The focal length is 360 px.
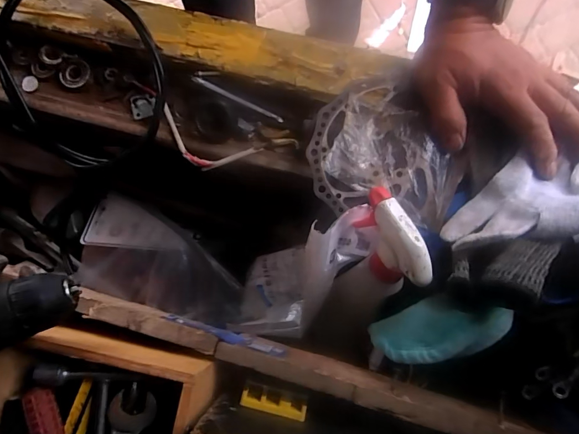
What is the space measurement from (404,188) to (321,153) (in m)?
0.087

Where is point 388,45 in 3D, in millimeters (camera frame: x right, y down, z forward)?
(288, -499, 1079)

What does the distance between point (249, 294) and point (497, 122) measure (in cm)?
34.3

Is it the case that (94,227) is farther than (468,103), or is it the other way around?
(94,227)

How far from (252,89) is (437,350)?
30.6cm

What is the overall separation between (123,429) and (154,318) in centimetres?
8.2

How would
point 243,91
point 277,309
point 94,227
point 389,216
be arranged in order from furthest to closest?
point 94,227
point 277,309
point 243,91
point 389,216

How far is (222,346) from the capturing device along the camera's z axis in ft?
0.948

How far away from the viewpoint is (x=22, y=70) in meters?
0.427

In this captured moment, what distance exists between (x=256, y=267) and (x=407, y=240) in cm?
24.0

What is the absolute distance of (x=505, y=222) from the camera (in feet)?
0.937

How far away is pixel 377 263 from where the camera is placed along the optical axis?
1.041ft

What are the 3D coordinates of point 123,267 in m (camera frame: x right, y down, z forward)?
(-0.238, 0.073, 0.522)

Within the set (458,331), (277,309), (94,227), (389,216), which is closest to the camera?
(458,331)

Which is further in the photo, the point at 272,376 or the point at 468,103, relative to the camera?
the point at 468,103

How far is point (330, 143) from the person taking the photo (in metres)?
0.358

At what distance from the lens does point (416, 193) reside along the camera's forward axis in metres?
0.343

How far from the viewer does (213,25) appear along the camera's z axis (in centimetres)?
38.1

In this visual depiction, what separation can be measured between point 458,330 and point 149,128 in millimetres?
351

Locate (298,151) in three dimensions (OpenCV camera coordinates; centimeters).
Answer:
(0.9, -6.9, 39.1)

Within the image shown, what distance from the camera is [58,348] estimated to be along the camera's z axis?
10.08 inches

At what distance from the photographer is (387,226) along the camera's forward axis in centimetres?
29.5

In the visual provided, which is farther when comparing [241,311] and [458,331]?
[241,311]
